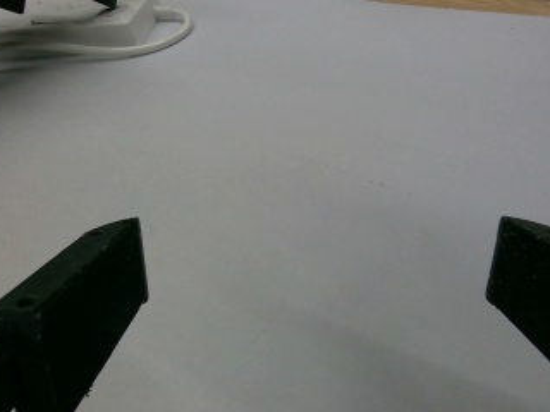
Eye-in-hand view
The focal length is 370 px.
Input: Which sits closer to the camera, the surface at <382, 254> or the surface at <337, 339>, in this frame? Use a full sentence.
Output: Of the surface at <382, 254> and the surface at <337, 339>, the lower depth value goes to the surface at <337, 339>.
Input: Which sits closer to the camera, the surface at <179, 342> or the surface at <344, 143>, in this frame? Use a full sentence.
Output: Of the surface at <179, 342> and the surface at <344, 143>, the lower depth value goes to the surface at <179, 342>.
Input: Which sits closer to the camera, the surface at <501, 155> or the surface at <339, 284>, in this frame? Use a full sentence.
Output: Of the surface at <501, 155> and the surface at <339, 284>, the lower depth value goes to the surface at <339, 284>.
Input: how far is the surface at <337, 339> from the surface at <382, 254> in real life
Use a full sentence.
Output: The segment joining the surface at <382, 254> and the surface at <337, 339> has a length of 0.043 meters.
Input: Tell me the distance between the surface at <179, 342> and the surface at <339, 284>. Use a full sentence.
Output: The actual distance between the surface at <179, 342> and the surface at <339, 284> is close to 0.067 meters.
